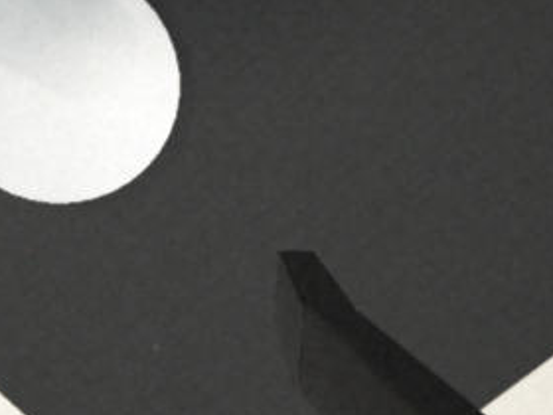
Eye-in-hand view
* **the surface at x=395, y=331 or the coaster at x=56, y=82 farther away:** the surface at x=395, y=331
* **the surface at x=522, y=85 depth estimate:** 311 millimetres
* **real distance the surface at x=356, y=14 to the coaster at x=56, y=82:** 131 millimetres
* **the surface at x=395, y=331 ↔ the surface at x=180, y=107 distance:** 150 millimetres
